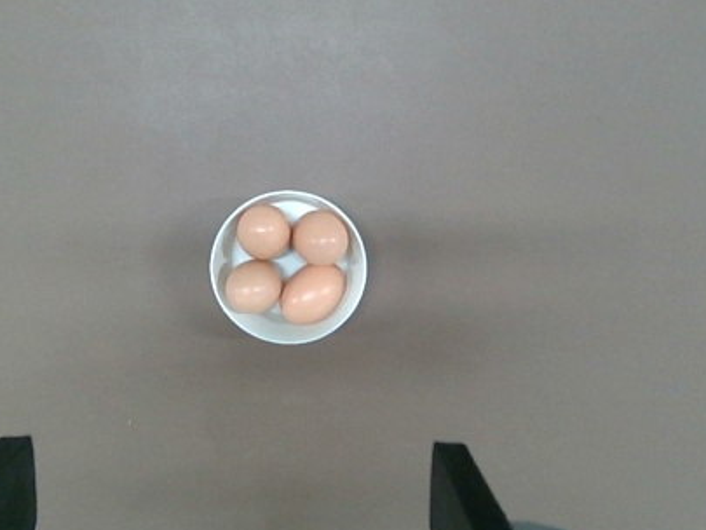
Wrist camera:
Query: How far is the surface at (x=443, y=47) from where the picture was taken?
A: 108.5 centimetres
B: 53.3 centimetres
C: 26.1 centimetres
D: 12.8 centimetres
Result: B
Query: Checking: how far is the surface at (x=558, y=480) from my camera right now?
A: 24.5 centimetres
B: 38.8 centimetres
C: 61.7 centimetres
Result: C
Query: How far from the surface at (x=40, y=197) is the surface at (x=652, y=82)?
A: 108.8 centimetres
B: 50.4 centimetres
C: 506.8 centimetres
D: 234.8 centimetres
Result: B
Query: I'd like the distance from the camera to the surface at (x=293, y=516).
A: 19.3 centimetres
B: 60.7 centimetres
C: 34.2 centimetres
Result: B
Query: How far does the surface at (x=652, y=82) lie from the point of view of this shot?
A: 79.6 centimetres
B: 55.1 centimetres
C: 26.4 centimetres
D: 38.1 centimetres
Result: B
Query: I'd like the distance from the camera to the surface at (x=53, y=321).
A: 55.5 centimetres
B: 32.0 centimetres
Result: A
